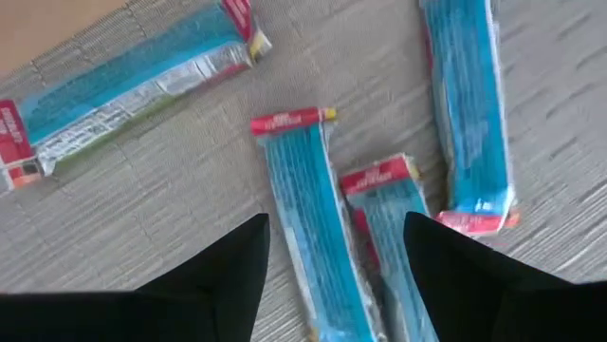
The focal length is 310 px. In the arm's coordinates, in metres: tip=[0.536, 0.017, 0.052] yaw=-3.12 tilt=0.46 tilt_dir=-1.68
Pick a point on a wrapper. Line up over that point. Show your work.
Wrapper: pixel (289, 132)
Going straight down, the gripper lands at: (325, 218)
Error right in the image ≈ -0.018 m
Error up in the image ≈ 0.041 m
Image right, in the arm's axes = (cos(yaw), sin(yaw)) = (cos(-3.12), sin(-3.12)) = (-1.000, -0.022)
Image up, in the arm's axes = (-sin(yaw), cos(yaw)) = (0.022, -1.000)
Move = error right × image right + error up × image up = -0.018 × (-1.000, -0.022) + 0.041 × (0.022, -1.000) = (0.019, -0.041) m
New position = tip + move = (0.536, 0.017) + (0.019, -0.041) = (0.555, -0.024) m
Distance to move = √(0.019² + (-0.041)²) = 0.045 m
Already lined up (within 0.02 m)? 0.045 ≥ 0.02, so no
